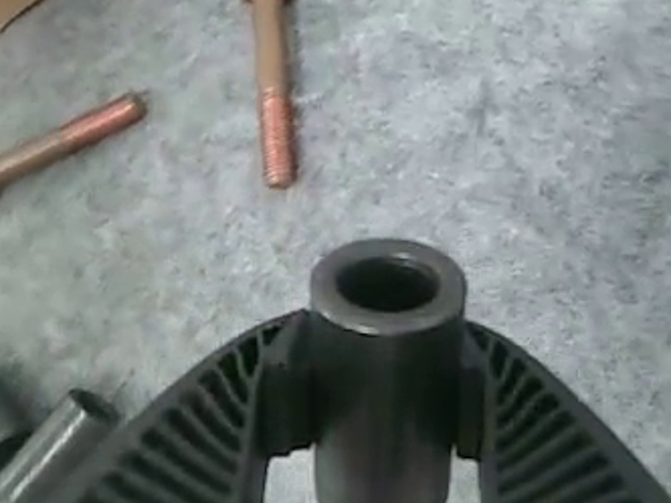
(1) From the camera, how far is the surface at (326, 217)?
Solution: 10.6 in, roughly.
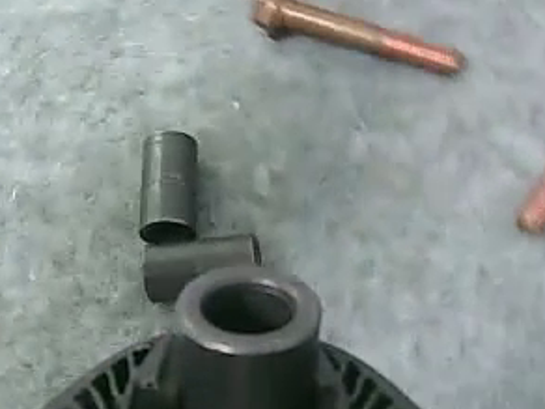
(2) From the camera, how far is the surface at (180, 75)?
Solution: 12.1 in, roughly.
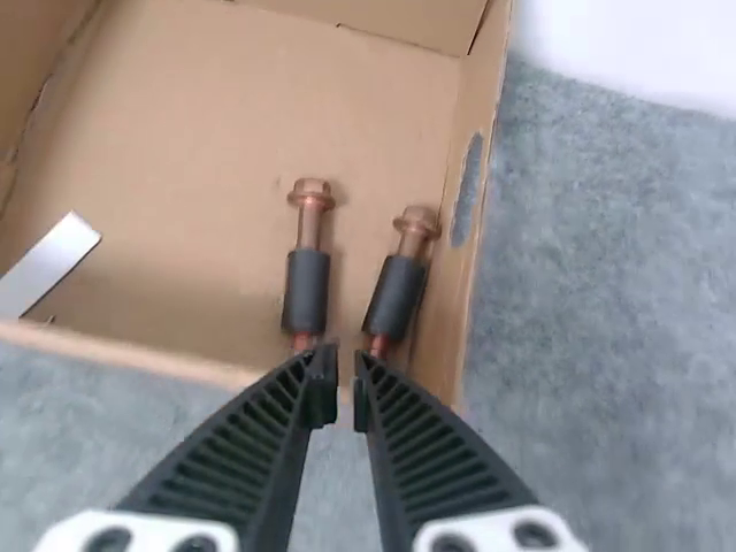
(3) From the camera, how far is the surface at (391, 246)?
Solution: 9.1 in, roughly.
